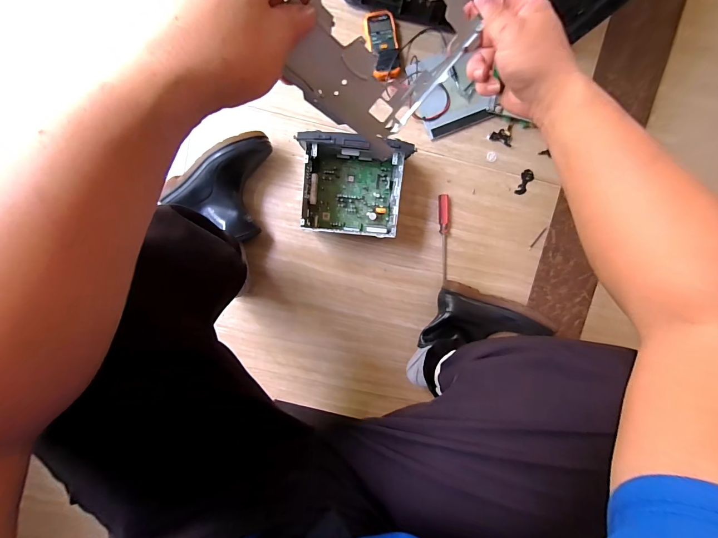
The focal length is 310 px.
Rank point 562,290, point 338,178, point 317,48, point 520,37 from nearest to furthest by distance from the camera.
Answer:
point 317,48
point 520,37
point 338,178
point 562,290

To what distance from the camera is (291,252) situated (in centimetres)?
68.8

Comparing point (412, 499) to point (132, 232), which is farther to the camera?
point (412, 499)

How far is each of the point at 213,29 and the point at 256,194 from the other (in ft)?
1.712

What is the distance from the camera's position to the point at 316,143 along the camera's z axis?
557 millimetres

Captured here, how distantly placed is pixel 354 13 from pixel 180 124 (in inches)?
25.21

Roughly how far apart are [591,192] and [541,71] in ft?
0.379

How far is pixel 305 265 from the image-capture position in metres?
0.690

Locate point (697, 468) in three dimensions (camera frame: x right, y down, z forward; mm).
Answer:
(186, 110, 172)

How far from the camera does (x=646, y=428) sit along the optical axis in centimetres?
20.4

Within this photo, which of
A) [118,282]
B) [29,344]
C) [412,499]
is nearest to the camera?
[29,344]

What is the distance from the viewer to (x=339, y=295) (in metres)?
0.703

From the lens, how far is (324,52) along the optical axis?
0.252 meters

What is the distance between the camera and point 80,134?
0.493 feet

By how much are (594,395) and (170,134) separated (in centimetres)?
36.3

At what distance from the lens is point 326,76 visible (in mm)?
266

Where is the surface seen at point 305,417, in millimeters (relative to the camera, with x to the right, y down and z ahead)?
(-125, 346, 730)

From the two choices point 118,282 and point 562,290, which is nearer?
point 118,282

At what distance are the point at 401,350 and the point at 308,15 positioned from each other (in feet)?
2.048

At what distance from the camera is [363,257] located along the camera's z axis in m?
0.700

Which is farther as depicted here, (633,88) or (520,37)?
(633,88)

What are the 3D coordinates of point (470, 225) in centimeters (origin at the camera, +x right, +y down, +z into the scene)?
(25.0, -9.8, 70.4)

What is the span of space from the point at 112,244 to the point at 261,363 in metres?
0.592
